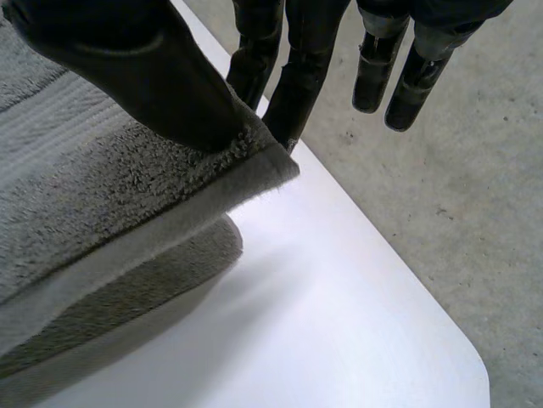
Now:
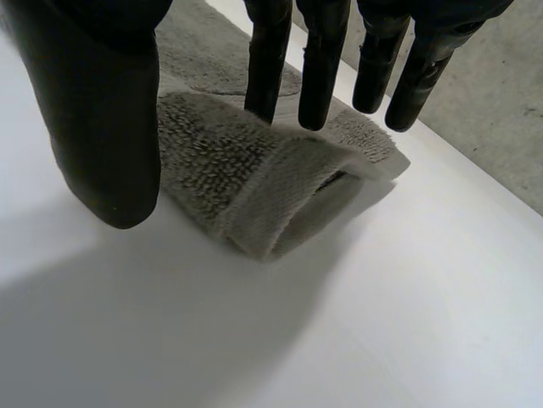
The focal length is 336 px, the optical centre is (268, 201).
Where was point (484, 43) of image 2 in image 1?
[410, 143]
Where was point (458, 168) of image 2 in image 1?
[369, 253]
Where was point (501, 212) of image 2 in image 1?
[396, 303]
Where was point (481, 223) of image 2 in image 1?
[367, 315]
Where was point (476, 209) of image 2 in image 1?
[367, 300]
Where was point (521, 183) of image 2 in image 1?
[428, 273]
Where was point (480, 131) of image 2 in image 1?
[400, 219]
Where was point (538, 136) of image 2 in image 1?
[446, 235]
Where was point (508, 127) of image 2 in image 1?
[423, 221]
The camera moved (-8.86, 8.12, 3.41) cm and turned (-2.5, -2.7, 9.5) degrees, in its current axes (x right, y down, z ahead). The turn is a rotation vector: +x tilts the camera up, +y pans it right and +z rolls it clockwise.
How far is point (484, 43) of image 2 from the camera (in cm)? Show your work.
Same point in image 1: (410, 143)
Lens distortion: small
Without the rotation = (410, 143) rotated by (2.5, 2.7, -9.5) degrees = (417, 102)
Shift in x = 417 - 484 = -67 px
Pixels from centre = 417 - 268 = 149 px
Depth = (focal length * move right - pixels from centre * move ahead) / shift = (336 * (-8.86) - 149 * 3.41) / (-67) = (-2976.96 - 508.09) / (-67) = -3485.05 / (-67) = 52.0 cm
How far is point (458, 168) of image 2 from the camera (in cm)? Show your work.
Same point in image 1: (369, 253)
Lens distortion: small
Without the rotation = (369, 253) rotated by (2.5, 2.7, -9.5) degrees = (392, 220)
Shift in x = 392 - 458 = -66 px
Pixels from centre = 392 - 268 = 124 px
Depth = (focal length * move right - pixels from centre * move ahead) / shift = (336 * (-8.86) - 124 * 3.41) / (-66) = (-2976.96 - 422.84) / (-66) = -3399.8 / (-66) = 51.5 cm
